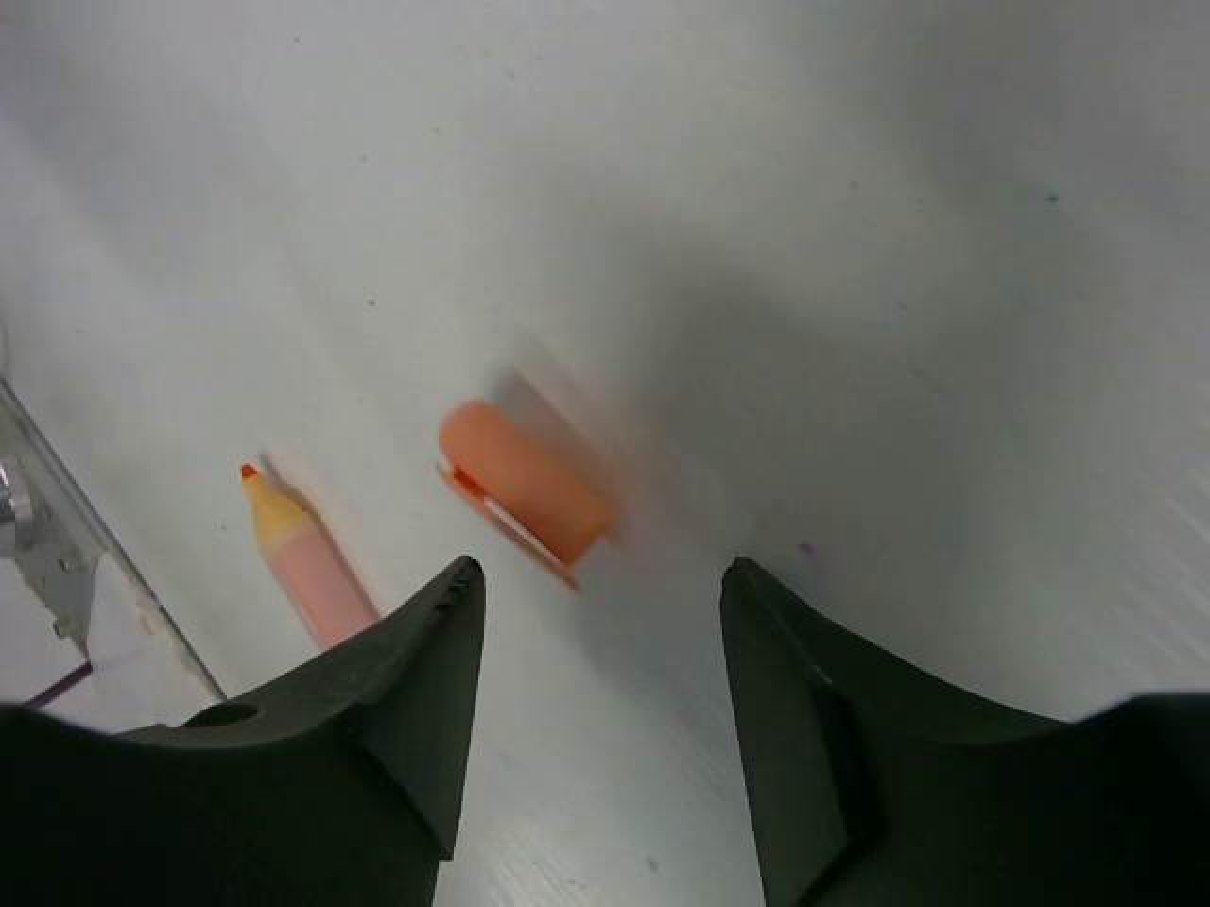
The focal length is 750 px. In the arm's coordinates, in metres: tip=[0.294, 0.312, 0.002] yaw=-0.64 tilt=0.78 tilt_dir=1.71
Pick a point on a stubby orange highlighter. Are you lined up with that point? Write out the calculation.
Stubby orange highlighter: pixel (322, 590)
Spot straight below the gripper: (647, 546)
Offset right in the image ≈ -0.114 m
Offset up in the image ≈ -0.043 m
Image right, in the arm's axes = (cos(yaw), sin(yaw)) = (cos(-0.64), sin(-0.64)) = (0.802, -0.597)
Image up, in the arm's axes = (-sin(yaw), cos(yaw)) = (0.597, 0.802)
Move = offset right × image right + offset up × image up = -0.114 × (0.802, -0.597) + (-0.043) × (0.597, 0.802) = (-0.117, 0.034) m
New position = tip + move = (0.294, 0.312) + (-0.117, 0.034) = (0.177, 0.346) m
Length of the move = √((-0.117)² + 0.034²) = 0.122 m
Lined up (within 0.02 m)? 0.122 ≥ 0.02, so no
